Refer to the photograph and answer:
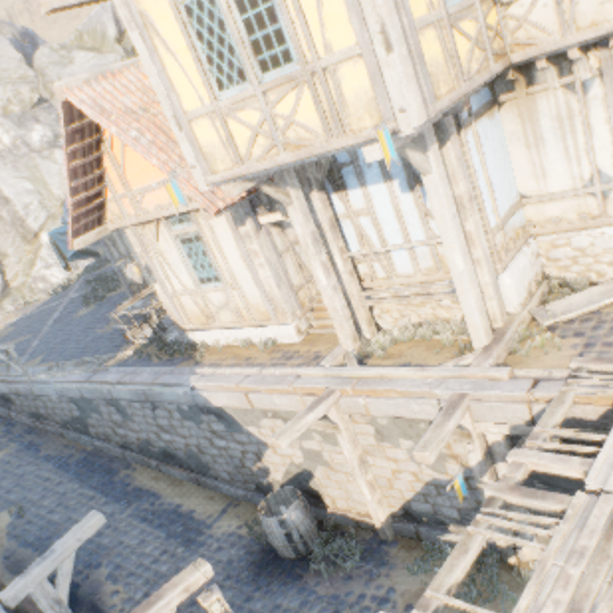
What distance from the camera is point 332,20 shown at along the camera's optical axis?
25.4 ft

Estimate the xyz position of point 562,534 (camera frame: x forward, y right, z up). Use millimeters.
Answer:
(6040, 2544, -2276)

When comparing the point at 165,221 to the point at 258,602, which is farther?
the point at 165,221

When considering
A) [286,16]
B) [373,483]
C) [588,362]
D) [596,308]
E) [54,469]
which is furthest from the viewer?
[54,469]

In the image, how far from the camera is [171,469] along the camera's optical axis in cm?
1604

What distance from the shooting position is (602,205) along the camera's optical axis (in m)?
10.5

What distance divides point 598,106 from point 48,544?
48.4 feet

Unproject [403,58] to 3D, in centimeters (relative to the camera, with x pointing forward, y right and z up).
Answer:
(759, 115, 286)

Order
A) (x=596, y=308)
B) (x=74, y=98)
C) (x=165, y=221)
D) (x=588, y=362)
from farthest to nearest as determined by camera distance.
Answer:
(x=165, y=221) > (x=74, y=98) > (x=596, y=308) > (x=588, y=362)

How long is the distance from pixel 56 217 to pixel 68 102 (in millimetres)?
31153

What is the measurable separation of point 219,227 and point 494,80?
6.12 metres

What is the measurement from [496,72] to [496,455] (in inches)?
222

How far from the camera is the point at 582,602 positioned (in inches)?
209

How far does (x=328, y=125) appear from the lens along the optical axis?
8.43 m

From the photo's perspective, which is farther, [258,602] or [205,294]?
[205,294]

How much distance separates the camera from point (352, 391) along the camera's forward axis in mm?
10754

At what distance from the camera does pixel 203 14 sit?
28.7 ft

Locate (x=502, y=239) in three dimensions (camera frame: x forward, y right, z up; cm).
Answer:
(1067, 333, 110)

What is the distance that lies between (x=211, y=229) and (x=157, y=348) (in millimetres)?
4462

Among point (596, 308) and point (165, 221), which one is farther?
point (165, 221)

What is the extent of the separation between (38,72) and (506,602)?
45504mm

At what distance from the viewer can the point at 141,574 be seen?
1350 centimetres

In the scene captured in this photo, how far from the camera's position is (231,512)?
1448cm
